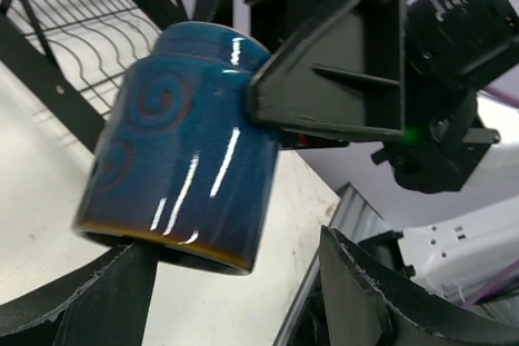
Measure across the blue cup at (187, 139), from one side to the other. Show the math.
Real span ≈ 5.8 cm
Edge pixels: (109, 119), (276, 162)
Span in pixels = √((276 - 109)² + (162 - 119)²) = 172 px
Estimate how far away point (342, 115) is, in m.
0.170
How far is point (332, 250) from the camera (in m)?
0.128
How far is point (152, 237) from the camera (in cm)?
12.6
